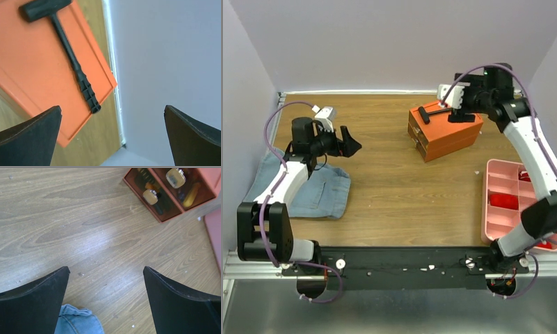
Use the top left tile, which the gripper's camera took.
fingertip approach offset of the small black hammer at x=63, y=42: 13.9cm.
the small black hammer at x=63, y=42 L-R distance from jaws: Left by 7.5cm.
